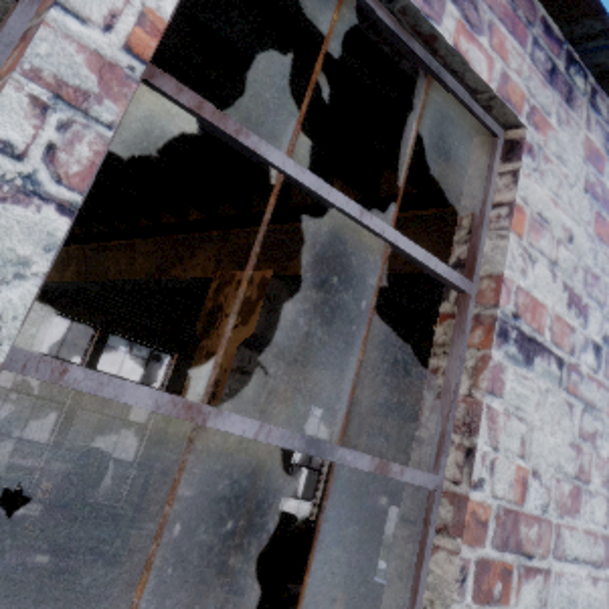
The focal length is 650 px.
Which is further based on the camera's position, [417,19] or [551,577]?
[551,577]

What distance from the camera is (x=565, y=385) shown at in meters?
3.06

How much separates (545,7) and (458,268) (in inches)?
57.0

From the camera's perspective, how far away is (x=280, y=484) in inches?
546

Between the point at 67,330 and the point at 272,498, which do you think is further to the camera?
the point at 67,330

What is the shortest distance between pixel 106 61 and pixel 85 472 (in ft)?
41.1

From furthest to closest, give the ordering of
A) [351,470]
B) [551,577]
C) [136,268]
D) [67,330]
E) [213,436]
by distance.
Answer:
[67,330]
[351,470]
[136,268]
[213,436]
[551,577]

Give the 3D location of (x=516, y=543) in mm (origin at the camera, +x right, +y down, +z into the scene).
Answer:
(864, 924, 2742)

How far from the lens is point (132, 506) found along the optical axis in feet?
49.4

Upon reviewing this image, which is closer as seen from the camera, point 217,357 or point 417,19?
point 417,19

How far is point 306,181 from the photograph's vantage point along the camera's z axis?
2096 millimetres

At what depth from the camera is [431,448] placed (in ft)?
8.70

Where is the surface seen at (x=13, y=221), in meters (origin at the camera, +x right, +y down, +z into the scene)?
(-0.59, -0.18, 1.41)

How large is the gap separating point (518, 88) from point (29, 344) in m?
23.4

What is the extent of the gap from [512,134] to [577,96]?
0.68m

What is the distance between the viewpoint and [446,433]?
2623 mm

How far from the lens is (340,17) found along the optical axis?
3.08 meters

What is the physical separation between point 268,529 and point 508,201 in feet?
39.1

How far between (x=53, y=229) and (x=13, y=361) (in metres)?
0.30

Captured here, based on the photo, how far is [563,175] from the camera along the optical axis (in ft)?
10.1

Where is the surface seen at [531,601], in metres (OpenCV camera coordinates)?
(0.93, 1.16, 2.81)

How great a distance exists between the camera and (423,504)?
2603 millimetres

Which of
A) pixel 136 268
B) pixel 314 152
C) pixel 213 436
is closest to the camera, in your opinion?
pixel 314 152
